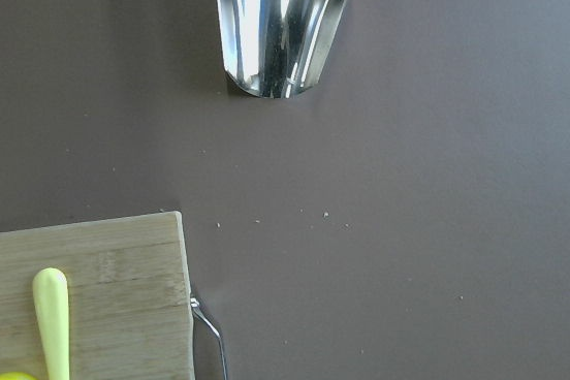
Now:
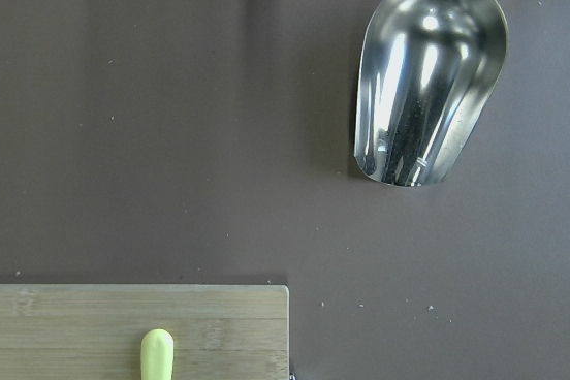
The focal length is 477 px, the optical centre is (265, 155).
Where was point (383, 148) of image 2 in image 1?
[255, 60]
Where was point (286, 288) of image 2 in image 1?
[178, 213]
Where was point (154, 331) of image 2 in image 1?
[44, 271]
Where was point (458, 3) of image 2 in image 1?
out of view
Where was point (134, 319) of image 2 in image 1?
[24, 262]
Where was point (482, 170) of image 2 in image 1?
[361, 74]
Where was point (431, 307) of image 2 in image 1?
[326, 214]
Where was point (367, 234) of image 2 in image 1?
[254, 151]
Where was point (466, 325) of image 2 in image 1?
[361, 227]
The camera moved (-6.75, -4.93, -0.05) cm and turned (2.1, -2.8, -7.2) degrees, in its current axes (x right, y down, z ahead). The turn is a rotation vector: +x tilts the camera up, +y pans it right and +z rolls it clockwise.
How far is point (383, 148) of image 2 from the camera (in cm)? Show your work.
Match in image 1: (255, 60)
Lens distortion: small
With the camera's turn undone = (255, 60) rotated by (-2.1, 2.8, 7.2) degrees = (289, 79)
Parallax in x = 289 - 383 = -94 px
Pixels from centre = 289 - 265 = 24 px
Depth = (focal length · move right - pixels from centre · move ahead) / parallax = (477 · (-6.75) - 24 · (-0.05)) / (-94) = (-3219.75 - (-1.2)) / (-94) = -3218.55 / (-94) = 34.2 cm
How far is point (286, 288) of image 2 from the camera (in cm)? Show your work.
Match in image 1: (178, 213)
Lens distortion: small
With the camera's turn undone = (178, 213) rotated by (-2.1, 2.8, 7.2) degrees = (194, 220)
Parallax in x = 194 - 286 = -92 px
Pixels from centre = 194 - 265 = -71 px
Depth = (focal length · move right - pixels from centre · move ahead) / parallax = (477 · (-6.75) - (-71) · (-0.05)) / (-92) = (-3219.75 - 3.55) / (-92) = -3223.3 / (-92) = 35.0 cm
